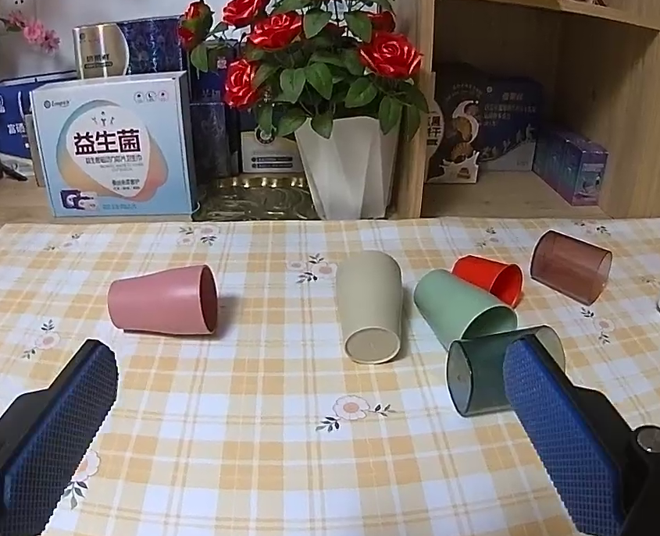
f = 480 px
The camera is separated from pixel (188, 178) by 758 millimeters.
The camera is separated from pixel (27, 281) by 546 millimeters.
The camera is separated from pixel (554, 143) by 884 millimeters.
The camera is separated from pixel (619, 327) by 495 millimeters.
